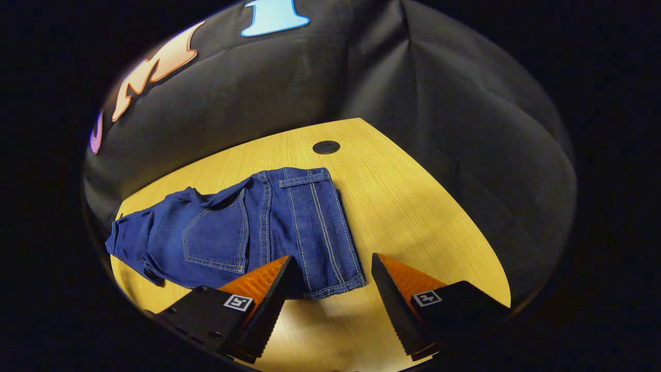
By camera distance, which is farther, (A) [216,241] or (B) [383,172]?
(B) [383,172]

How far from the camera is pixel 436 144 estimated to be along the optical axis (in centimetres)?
52.0

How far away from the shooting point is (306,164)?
11.16 inches

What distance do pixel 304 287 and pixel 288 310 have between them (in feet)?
0.115

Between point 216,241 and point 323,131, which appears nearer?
point 216,241

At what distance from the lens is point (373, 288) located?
0.404 ft

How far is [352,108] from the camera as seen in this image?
444 millimetres

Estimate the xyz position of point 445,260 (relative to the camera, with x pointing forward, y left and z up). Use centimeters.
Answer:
(12.8, -12.1, -8.4)

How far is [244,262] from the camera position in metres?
0.136

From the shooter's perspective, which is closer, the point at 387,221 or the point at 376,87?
the point at 387,221

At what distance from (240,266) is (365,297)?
0.126 meters

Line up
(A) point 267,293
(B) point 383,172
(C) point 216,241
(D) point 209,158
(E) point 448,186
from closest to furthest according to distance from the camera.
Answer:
(A) point 267,293 < (C) point 216,241 < (B) point 383,172 < (D) point 209,158 < (E) point 448,186

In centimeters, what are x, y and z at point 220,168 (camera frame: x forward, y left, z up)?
(31.2, 25.2, 5.7)

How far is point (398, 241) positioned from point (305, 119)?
16.15 inches

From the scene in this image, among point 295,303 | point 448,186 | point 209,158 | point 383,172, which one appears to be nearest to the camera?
point 295,303

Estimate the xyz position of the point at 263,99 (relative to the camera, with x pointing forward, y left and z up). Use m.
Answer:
(0.326, 0.168, 0.252)

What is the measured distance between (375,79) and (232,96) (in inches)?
15.93

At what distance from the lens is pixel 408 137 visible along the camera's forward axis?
1.884 ft

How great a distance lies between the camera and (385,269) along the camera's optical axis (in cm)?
10.8

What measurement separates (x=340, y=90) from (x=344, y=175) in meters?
0.323

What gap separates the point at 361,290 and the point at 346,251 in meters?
0.047

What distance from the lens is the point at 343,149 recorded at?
1.004 feet

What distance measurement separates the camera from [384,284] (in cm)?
10.1
